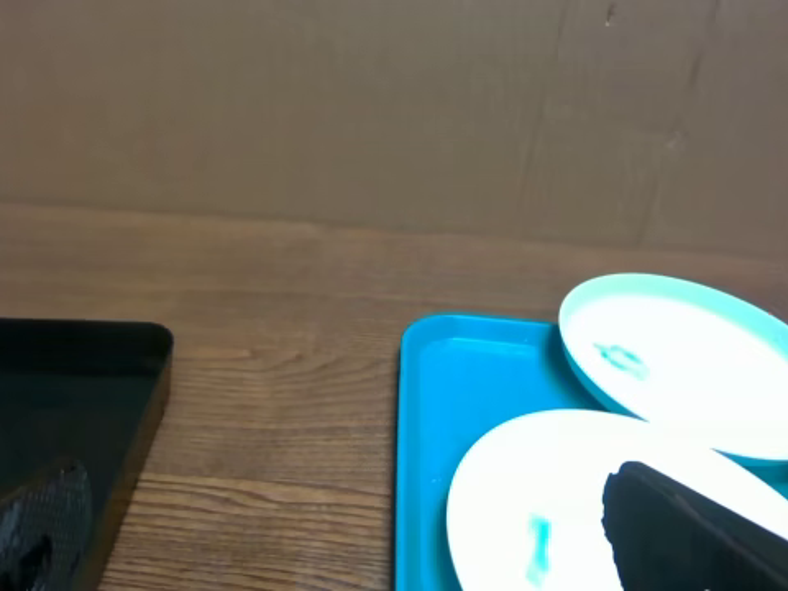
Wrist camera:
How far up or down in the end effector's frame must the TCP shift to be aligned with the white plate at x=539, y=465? 15cm down
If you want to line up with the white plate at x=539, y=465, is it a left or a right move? right
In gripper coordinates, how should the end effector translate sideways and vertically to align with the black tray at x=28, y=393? 21cm to the left, then 14cm down
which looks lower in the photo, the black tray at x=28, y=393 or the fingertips the fingertips
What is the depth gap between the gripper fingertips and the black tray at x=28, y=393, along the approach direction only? 21cm
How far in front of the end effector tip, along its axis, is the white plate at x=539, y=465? 17cm
